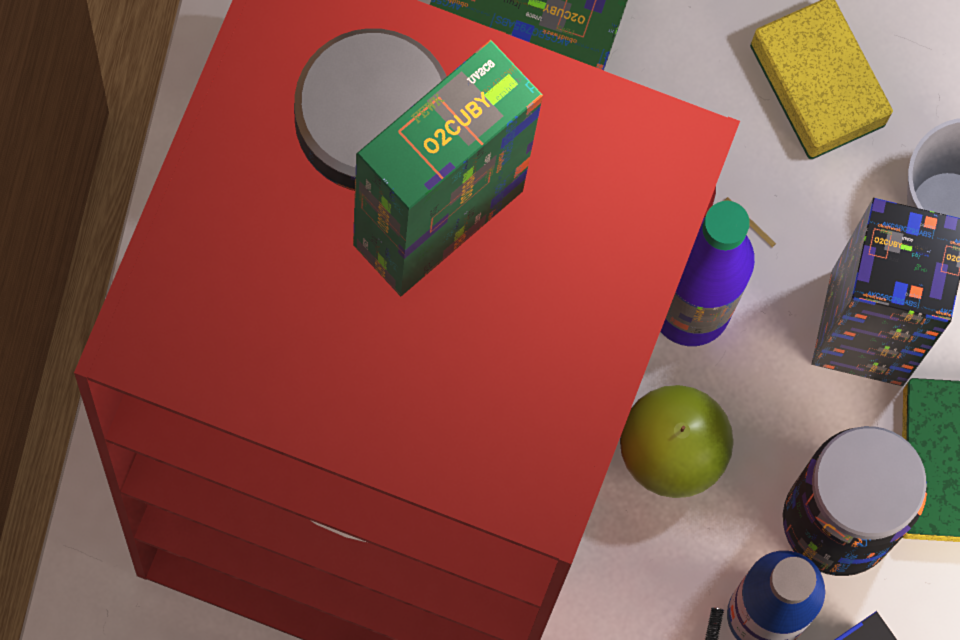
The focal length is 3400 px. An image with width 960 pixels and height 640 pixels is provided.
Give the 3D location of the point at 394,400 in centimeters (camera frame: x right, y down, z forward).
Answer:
(-4.6, 4.3, 182.0)

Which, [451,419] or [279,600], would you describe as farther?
[279,600]

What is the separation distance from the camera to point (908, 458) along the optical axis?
2.332 m

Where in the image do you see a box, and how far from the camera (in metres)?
[890, 293], 2.307 metres

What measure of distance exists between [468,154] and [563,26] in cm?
86.6

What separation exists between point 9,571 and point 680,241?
5.440ft

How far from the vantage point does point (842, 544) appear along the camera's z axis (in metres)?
2.347

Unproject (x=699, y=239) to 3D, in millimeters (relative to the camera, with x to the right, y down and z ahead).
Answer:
(149, -55, 2314)

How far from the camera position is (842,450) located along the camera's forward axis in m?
2.331

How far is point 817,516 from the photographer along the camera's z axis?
2338 millimetres

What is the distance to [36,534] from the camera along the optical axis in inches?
133.30

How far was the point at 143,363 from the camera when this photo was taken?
5.968ft

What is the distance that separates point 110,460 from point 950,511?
2.303 feet

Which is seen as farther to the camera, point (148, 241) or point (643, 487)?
point (643, 487)

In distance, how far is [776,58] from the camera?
251.6cm

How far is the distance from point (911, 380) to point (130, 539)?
0.588 m

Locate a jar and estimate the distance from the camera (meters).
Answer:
(855, 500), 2.323 meters

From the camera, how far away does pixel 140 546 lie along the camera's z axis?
7.639 feet
